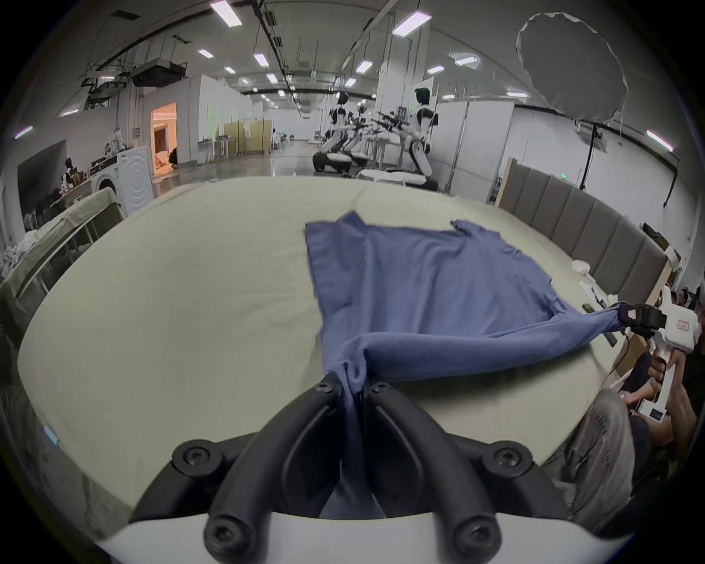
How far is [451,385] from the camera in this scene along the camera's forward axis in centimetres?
16.6

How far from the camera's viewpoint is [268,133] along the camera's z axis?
542.5 centimetres

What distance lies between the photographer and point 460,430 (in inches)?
5.65

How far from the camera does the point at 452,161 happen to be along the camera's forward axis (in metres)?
2.891

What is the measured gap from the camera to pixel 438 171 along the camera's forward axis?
3.305 meters

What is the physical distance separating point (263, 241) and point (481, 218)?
0.842 meters

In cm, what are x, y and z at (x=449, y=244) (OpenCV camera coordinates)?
(21.4, -8.3, 42.3)

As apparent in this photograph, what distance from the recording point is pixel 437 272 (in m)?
0.307

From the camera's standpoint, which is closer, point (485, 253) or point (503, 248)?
point (485, 253)

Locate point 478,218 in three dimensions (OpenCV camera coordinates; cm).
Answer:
(52.8, -27.0, 75.2)

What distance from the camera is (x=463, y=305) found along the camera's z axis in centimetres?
24.7

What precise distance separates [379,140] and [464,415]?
165.26 inches

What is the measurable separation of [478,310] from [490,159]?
3.051m

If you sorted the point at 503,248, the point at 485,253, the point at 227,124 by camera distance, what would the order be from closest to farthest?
the point at 485,253, the point at 503,248, the point at 227,124

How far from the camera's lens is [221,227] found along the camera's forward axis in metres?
0.408

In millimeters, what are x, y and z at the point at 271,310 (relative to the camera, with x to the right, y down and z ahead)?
(-99, 34, 239)

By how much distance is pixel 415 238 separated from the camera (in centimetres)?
41.1

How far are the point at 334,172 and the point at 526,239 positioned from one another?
3.429 metres

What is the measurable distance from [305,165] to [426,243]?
191.24 inches

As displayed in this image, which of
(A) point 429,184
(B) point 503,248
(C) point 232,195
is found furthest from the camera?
(A) point 429,184

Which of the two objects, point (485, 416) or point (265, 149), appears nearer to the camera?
point (485, 416)

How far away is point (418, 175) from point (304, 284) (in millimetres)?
2624
